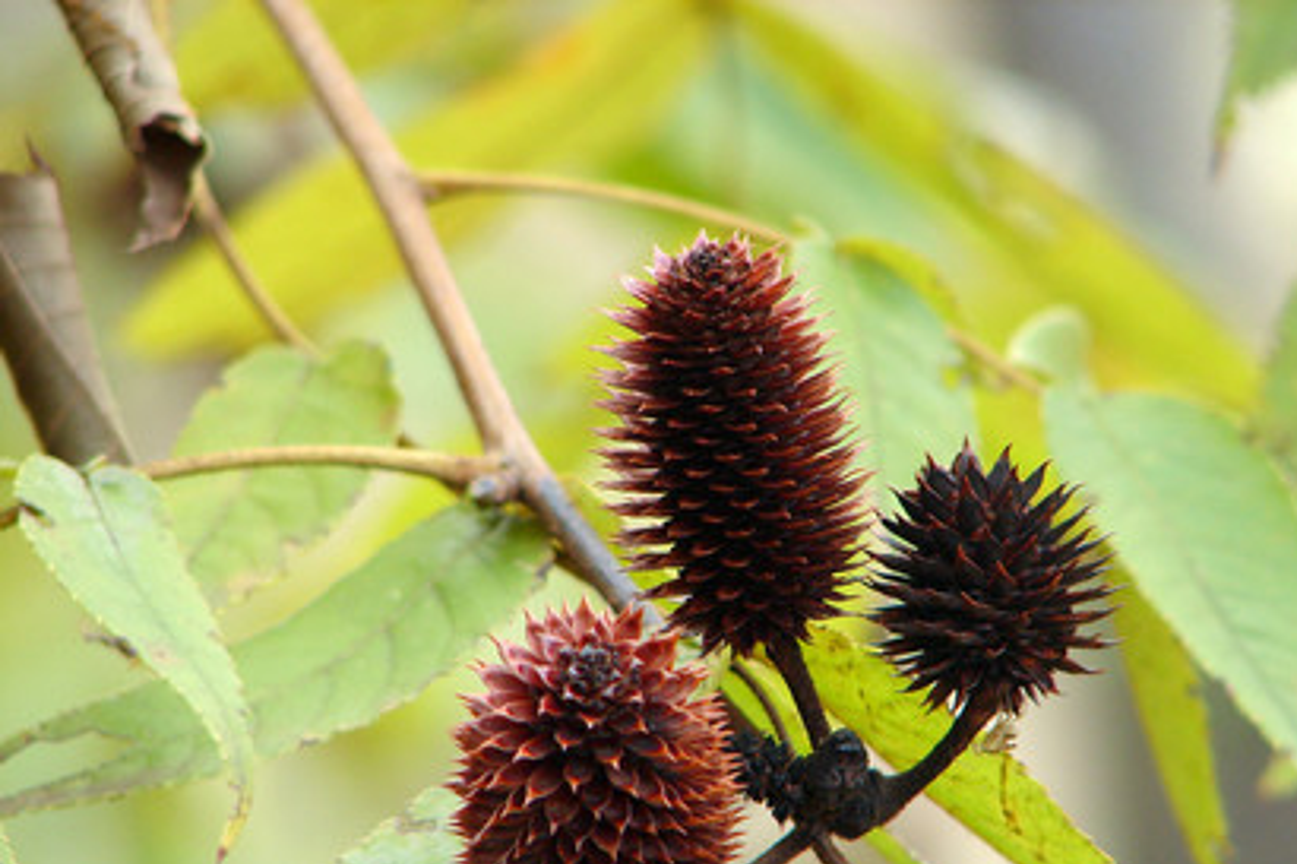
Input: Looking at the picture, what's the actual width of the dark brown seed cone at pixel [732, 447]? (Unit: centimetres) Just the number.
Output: 2.0
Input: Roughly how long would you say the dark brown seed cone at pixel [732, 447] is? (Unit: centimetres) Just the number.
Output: 3.5
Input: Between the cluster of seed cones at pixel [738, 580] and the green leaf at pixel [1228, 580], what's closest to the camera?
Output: cluster of seed cones
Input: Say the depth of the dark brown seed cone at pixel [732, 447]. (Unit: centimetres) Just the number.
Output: 23.7
